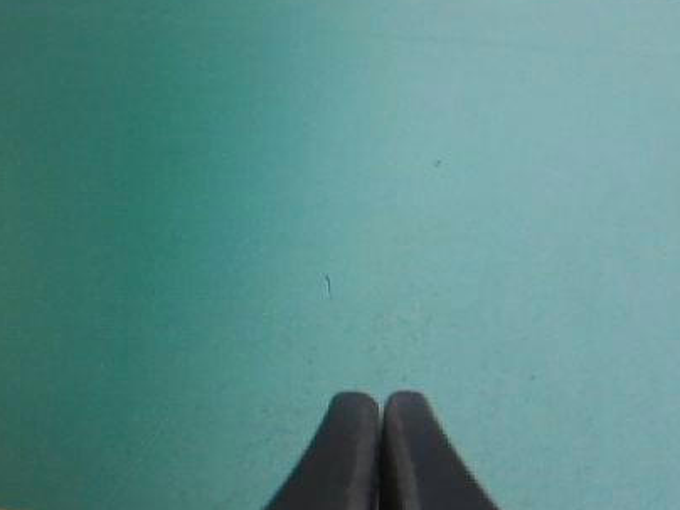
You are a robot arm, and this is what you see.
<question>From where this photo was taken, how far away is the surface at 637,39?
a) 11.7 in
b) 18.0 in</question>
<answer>b</answer>
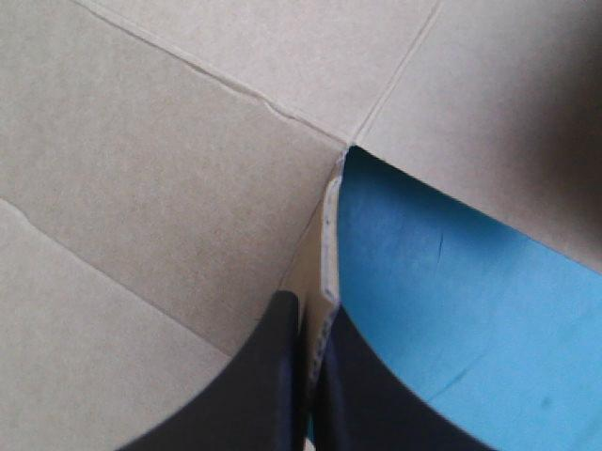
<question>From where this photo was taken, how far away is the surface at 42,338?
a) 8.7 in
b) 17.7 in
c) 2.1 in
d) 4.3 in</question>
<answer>a</answer>
